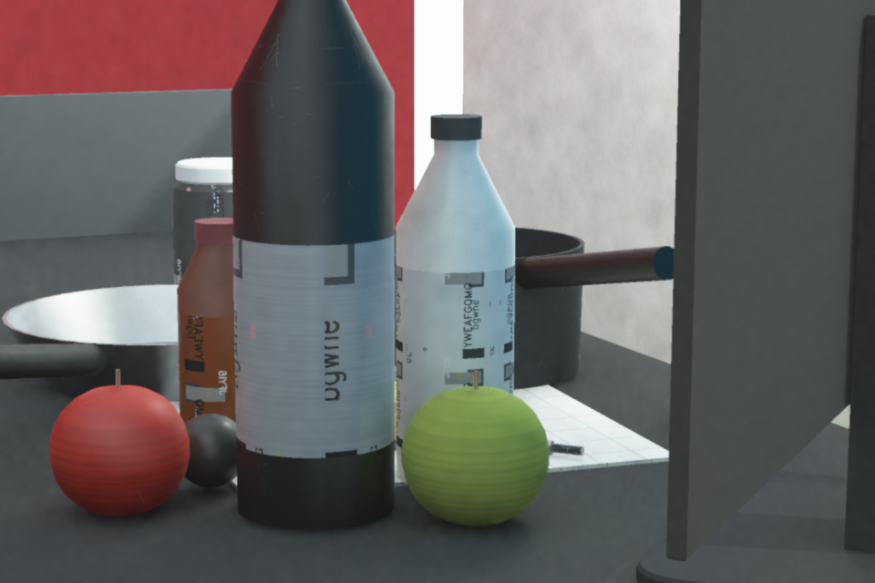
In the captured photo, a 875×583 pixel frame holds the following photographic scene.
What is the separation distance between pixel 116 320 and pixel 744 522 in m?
0.640

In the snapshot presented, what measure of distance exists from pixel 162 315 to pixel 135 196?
0.634m

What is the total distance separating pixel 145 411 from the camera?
1.039m

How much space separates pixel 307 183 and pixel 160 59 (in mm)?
4188

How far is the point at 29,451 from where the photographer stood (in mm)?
1197

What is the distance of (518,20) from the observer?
214.9 cm

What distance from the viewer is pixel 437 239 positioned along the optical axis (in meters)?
1.080

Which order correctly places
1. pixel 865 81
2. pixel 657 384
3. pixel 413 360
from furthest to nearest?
pixel 657 384 > pixel 413 360 > pixel 865 81

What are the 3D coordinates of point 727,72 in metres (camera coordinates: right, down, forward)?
(0.109, -0.083, 0.719)

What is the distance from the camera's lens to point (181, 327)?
119.6 centimetres

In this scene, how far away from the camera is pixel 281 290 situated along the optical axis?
1007 millimetres

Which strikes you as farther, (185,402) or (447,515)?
(185,402)

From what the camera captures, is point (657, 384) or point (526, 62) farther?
point (526, 62)

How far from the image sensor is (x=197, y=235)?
119.2 centimetres

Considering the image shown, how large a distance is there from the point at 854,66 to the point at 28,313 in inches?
28.91

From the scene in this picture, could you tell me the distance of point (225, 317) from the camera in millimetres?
1183

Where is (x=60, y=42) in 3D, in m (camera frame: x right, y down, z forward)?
(-0.932, -0.616, 4.717)
